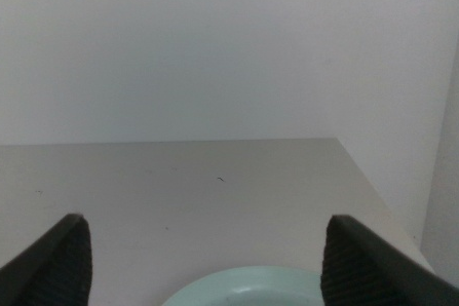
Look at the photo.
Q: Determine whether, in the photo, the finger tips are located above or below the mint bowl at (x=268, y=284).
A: above
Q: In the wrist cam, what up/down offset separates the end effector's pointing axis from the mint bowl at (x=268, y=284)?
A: down: 17.6cm
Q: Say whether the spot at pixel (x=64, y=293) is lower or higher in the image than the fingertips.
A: lower
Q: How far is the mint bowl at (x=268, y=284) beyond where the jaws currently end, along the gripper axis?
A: 19.8cm
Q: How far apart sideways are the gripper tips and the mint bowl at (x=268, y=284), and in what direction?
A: right: 5.8cm
